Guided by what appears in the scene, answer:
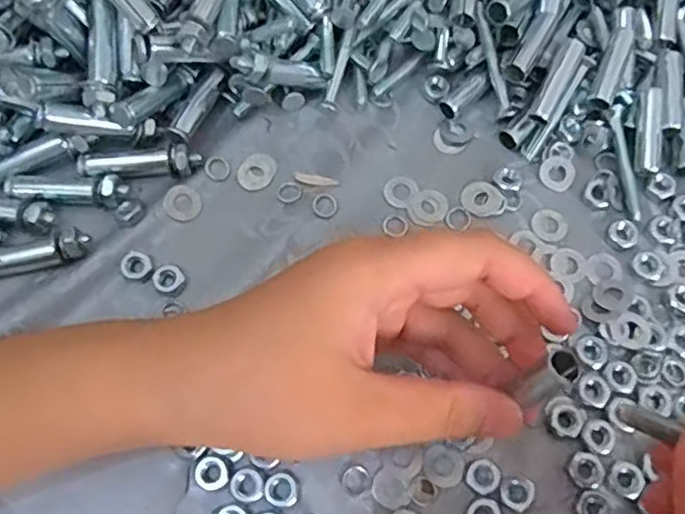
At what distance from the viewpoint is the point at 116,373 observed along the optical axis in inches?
7.95

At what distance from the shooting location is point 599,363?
26.9cm

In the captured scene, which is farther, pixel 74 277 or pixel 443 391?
pixel 74 277

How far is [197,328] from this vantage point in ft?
0.673

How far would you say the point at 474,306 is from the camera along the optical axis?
220 millimetres

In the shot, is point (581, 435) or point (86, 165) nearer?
point (581, 435)

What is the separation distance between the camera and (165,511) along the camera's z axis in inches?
9.85

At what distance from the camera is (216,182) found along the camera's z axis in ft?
0.996

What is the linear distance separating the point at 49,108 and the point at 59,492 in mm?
161

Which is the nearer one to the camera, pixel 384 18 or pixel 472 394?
pixel 472 394

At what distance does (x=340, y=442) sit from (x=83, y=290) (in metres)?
0.147

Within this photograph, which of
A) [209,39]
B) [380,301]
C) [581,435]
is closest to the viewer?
[380,301]

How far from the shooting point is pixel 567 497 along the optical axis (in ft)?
0.830

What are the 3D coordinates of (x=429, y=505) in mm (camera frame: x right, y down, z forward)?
(34, 97, 251)

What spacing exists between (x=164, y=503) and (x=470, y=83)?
0.233 meters

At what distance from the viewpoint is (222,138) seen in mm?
313

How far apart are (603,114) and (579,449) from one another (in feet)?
0.509

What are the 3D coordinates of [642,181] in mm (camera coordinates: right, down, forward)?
(140, -35, 300)

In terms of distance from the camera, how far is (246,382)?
0.191m

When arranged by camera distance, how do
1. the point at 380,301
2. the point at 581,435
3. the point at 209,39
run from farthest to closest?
the point at 209,39, the point at 581,435, the point at 380,301

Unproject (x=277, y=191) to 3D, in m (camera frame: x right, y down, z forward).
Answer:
(-0.030, -0.031, 0.304)

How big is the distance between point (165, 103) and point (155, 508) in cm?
18.1

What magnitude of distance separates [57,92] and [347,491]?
21.1cm
